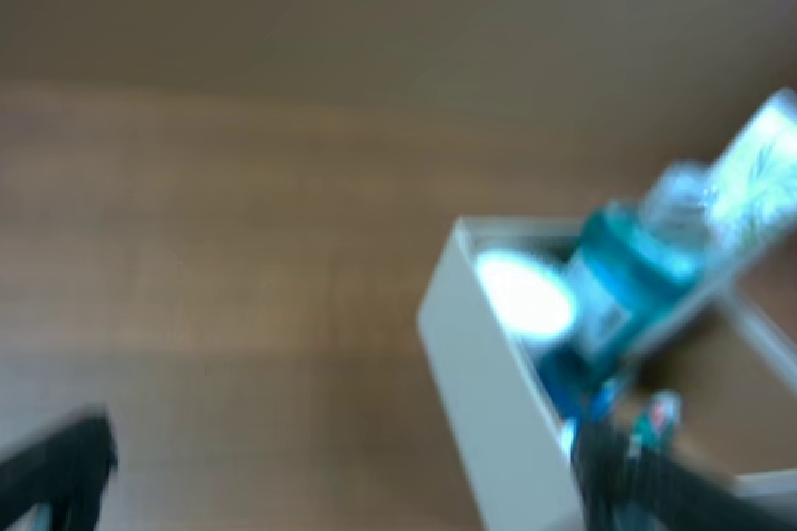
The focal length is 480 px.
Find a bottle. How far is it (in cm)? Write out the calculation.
Pixel: (636, 264)
Edge pixels: (591, 218), (678, 302)
Span in the image = sqrt((678 - 591)**2 + (302 - 218)**2) = 121 px
Actual span ~ 7.5 cm
Depth = focal length * actual span / span in the image = 480 * 7.5 / 121 = 29.8 cm
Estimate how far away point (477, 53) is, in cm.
59.8
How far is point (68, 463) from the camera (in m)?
0.080
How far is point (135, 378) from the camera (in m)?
0.321
